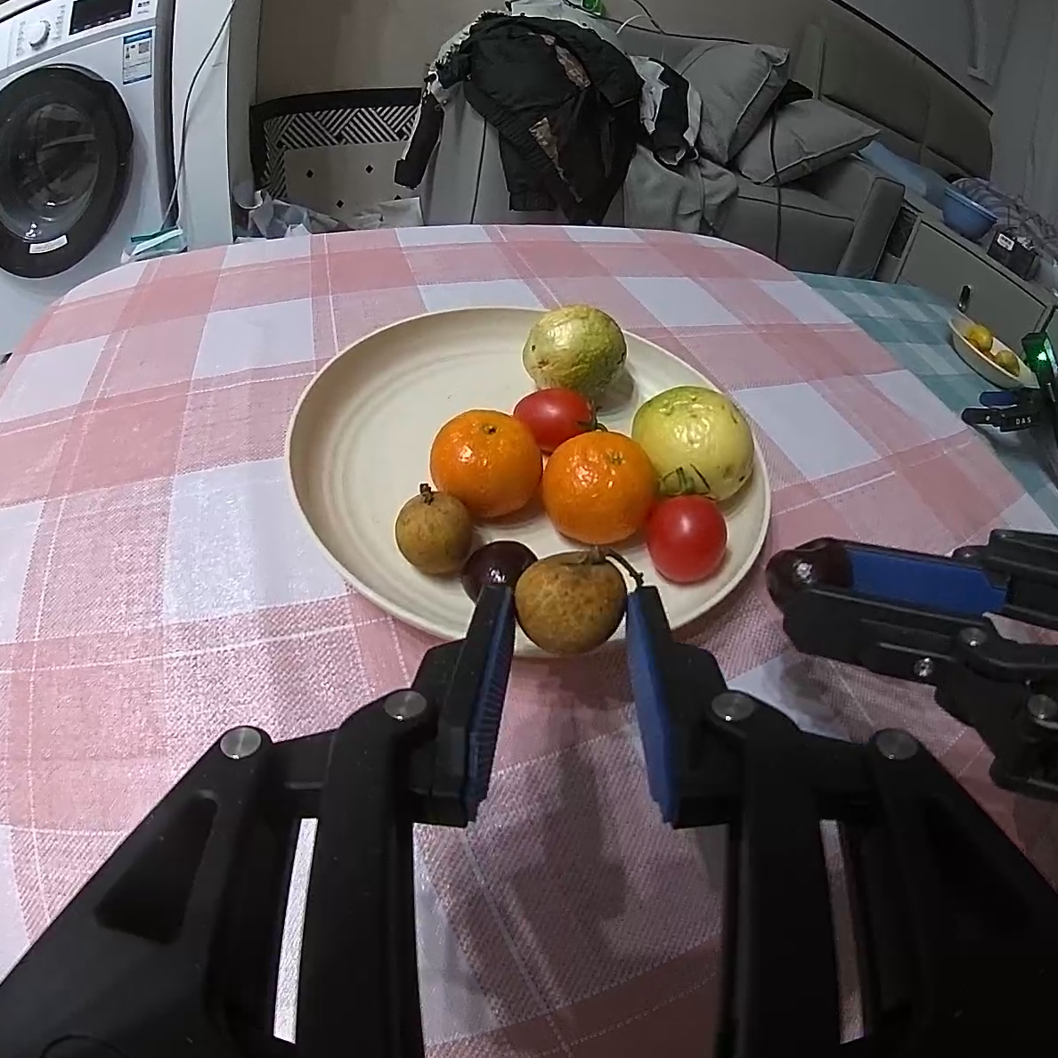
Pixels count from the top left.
* **required jaw opening for the brown longan located at (568, 605):** 1.0 inches
* **the brown longan located at (568, 605)–the teal checked cloth located at (895, 310) distance:** 38.5 inches
* **farthest of the cream plate located at (370, 435) and the teal checked cloth located at (895, 310):** the teal checked cloth
